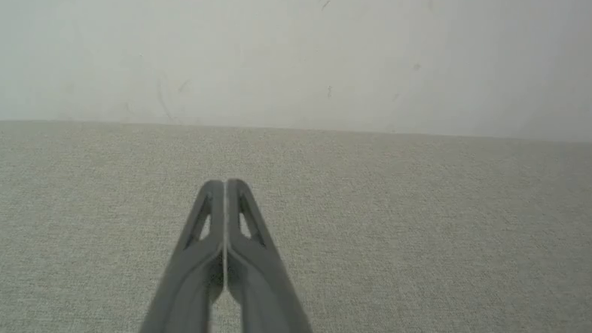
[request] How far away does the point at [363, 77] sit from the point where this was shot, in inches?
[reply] 22.8 in
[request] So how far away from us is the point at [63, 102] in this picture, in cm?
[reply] 54.2 cm
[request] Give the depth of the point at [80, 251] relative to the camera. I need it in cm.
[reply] 24.0 cm
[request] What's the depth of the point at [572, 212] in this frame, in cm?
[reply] 33.4 cm
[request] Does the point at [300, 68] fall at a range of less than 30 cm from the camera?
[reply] no
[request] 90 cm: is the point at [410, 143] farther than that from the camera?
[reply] no
